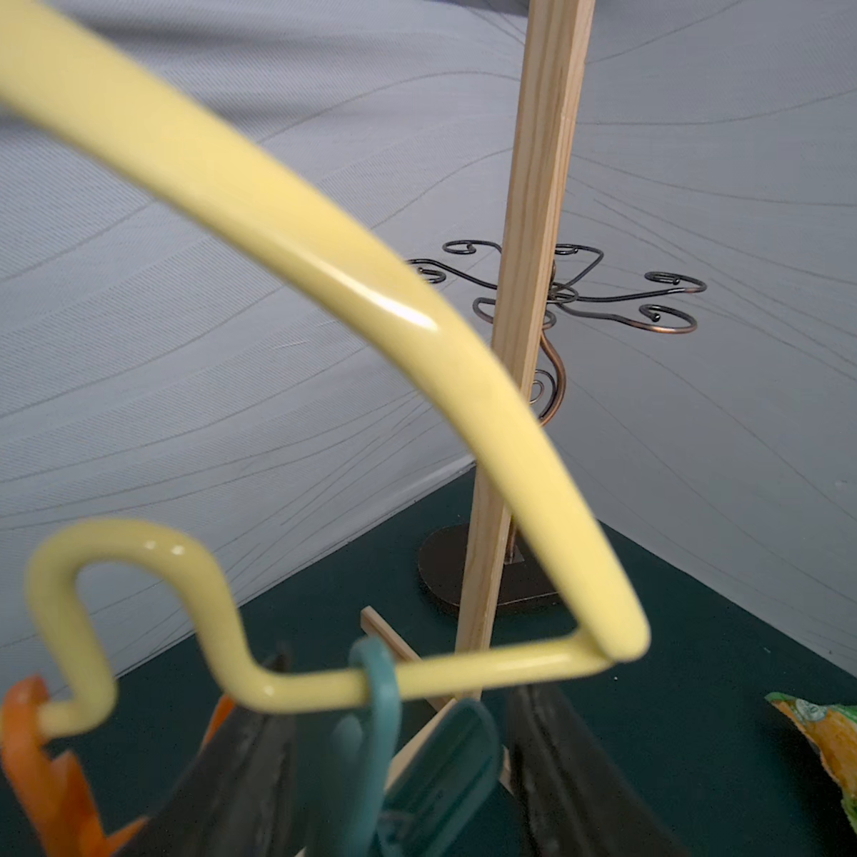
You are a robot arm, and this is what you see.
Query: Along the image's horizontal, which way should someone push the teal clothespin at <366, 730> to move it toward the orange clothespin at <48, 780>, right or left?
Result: Left.
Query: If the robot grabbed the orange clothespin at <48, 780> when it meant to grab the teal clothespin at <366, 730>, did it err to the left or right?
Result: Left.
